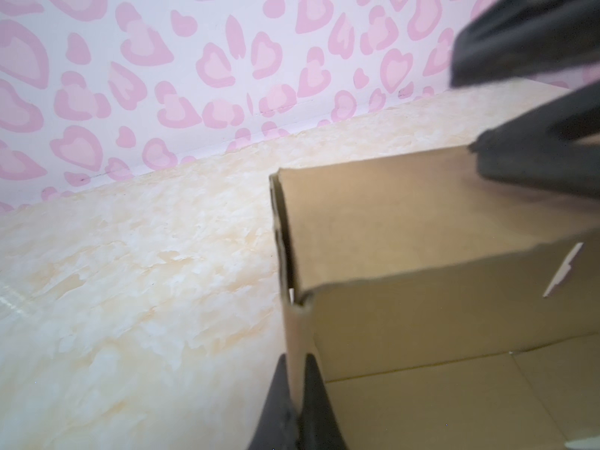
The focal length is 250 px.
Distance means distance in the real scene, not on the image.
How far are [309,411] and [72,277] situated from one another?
349 millimetres

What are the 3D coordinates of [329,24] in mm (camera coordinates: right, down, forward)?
(50, -326, 439)

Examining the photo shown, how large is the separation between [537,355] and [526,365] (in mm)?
11

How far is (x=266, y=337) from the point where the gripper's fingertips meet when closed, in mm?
125

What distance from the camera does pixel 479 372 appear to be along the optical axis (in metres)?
0.172

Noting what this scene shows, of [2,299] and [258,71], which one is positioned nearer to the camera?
[2,299]

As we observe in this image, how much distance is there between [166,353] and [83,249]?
0.213m

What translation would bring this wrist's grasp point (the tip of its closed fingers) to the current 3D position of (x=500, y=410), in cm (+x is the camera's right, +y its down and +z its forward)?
(12.7, 5.7, 6.4)

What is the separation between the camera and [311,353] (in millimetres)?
87

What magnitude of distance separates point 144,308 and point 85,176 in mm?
356

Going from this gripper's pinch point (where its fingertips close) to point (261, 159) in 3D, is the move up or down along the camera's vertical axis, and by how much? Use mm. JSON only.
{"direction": "up", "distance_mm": 156}

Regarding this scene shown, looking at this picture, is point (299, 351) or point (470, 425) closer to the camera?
point (299, 351)

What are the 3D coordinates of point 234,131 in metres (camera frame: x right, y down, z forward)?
(-0.128, -0.171, 0.491)

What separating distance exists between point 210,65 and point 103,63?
0.514 feet

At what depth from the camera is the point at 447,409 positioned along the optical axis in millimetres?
160

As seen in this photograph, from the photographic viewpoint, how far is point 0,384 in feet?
0.686

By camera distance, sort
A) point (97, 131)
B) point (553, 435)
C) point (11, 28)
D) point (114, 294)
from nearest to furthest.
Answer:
point (553, 435)
point (114, 294)
point (11, 28)
point (97, 131)

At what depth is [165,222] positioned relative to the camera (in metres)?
0.339

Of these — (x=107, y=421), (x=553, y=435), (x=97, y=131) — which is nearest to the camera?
(x=553, y=435)

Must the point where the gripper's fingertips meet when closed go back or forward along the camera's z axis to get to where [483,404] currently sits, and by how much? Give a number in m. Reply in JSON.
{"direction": "forward", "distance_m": 0.067}

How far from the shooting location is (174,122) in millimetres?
451

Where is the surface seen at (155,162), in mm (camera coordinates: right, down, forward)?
(-277, -113, 477)

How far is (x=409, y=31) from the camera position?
48.5cm

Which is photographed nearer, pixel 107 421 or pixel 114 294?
pixel 107 421

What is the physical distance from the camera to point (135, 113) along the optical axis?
425mm

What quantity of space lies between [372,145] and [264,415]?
0.414 m

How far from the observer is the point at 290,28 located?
42.5 cm
